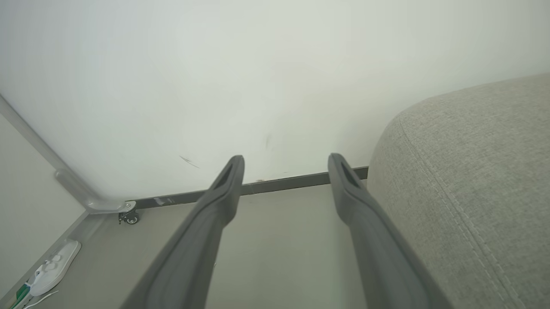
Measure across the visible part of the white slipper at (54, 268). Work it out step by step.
Actual size ≈ 7.4 cm
Endpoints: (46, 260), (63, 277)
Size in the image = sqrt((63 - 46)^2 + (277 - 260)^2) = 24 px
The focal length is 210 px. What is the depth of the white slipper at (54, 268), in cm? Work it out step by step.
Distance = focal length * actual size / size in the image = 210 * 7.4 / 24 = 64.8 cm
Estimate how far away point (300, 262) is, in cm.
49.3
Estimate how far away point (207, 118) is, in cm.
55.7
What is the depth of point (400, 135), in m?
0.25
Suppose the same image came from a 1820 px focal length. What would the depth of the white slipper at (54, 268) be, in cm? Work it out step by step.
Distance = focal length * actual size / size in the image = 1820 * 7.4 / 24 = 561.2 cm
